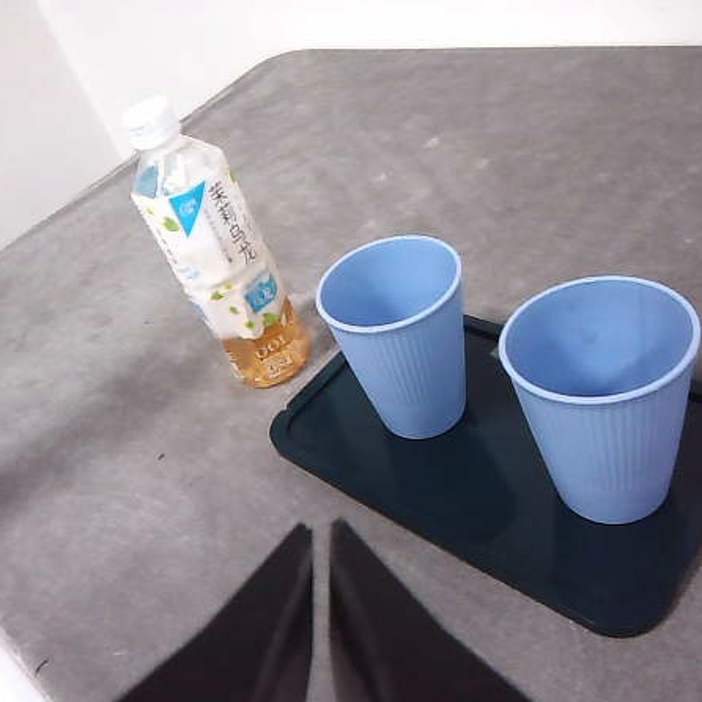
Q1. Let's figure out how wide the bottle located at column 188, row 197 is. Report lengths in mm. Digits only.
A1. 57

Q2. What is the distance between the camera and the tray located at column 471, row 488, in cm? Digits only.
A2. 39.7

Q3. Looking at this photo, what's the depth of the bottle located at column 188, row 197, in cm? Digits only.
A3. 40.6

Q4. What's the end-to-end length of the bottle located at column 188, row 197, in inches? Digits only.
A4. 8.0

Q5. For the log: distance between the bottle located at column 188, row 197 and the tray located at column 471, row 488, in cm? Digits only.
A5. 23.0

